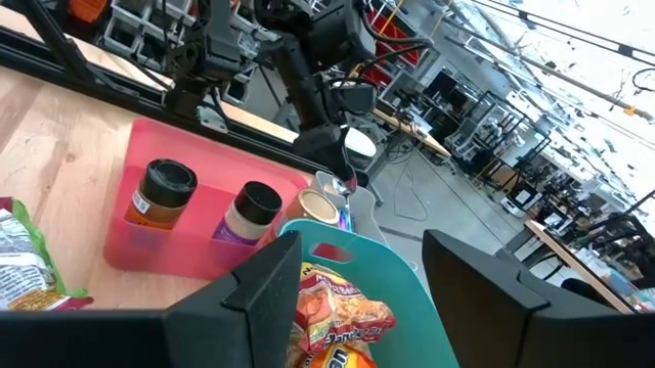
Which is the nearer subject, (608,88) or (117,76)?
(117,76)

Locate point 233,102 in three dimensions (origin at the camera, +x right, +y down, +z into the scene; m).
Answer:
(-0.657, -0.569, 2.262)

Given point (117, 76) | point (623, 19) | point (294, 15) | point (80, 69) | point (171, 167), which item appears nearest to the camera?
point (171, 167)

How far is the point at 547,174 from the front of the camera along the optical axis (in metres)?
4.841

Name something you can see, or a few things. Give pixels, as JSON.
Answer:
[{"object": "pink tray", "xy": [133, 163]}]

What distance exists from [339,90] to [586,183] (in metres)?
5.236

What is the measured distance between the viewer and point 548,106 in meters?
4.960

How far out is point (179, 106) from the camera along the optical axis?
543 millimetres

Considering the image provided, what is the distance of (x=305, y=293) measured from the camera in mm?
296

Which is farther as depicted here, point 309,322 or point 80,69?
point 80,69

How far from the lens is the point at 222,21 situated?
50.0 cm

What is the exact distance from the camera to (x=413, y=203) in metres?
3.890

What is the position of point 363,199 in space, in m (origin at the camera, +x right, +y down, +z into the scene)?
(0.064, 0.027, 0.614)

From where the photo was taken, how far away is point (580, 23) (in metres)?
3.850

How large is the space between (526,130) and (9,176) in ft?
19.823

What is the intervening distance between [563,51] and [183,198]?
18.879ft

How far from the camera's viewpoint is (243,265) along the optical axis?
7.8 centimetres

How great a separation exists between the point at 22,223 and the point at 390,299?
35.2cm
